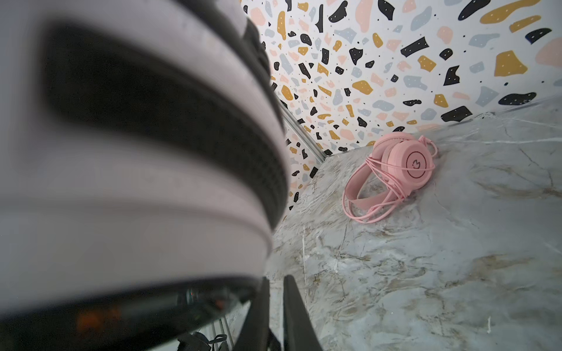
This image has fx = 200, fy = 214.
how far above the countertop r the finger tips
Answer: 282 millimetres
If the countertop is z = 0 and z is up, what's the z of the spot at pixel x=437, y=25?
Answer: 207 millimetres
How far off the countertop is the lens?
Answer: 339 millimetres
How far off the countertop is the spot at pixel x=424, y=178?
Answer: 18 millimetres
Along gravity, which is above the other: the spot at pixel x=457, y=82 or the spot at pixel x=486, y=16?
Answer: the spot at pixel x=486, y=16
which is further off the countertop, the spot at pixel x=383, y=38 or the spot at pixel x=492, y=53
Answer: the spot at pixel x=383, y=38
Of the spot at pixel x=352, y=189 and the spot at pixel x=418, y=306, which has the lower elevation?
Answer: the spot at pixel x=418, y=306
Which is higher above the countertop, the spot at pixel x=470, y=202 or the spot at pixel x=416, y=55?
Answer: the spot at pixel x=416, y=55
